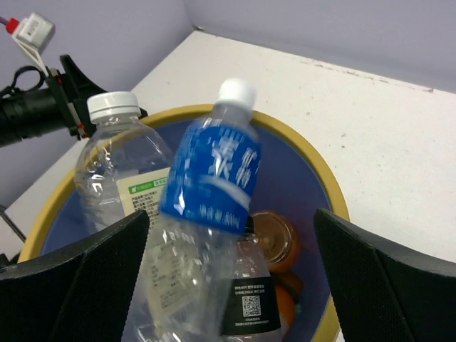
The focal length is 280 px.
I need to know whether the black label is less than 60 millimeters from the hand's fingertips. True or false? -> False.
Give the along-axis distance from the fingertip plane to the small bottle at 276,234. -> Estimated 62 millimeters.
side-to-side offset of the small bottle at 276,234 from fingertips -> It comes to 47 millimeters right.
